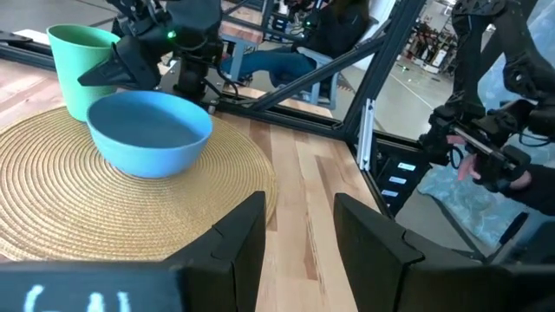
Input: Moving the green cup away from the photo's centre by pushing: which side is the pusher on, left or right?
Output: right
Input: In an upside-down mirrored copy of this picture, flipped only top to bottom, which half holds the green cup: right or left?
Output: left
